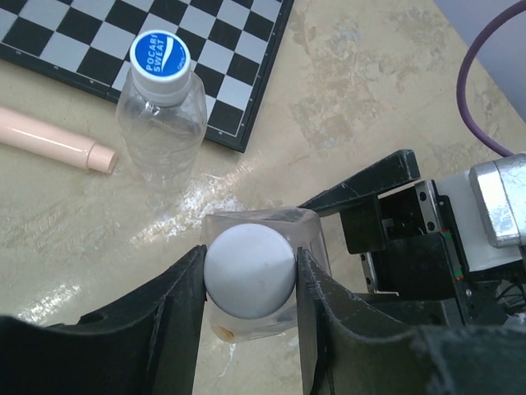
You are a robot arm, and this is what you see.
[request] Would a 5 centimetres slot accommodate the white cap seen at x=159, y=55 widthwise? Return JSON.
[reply] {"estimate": true}
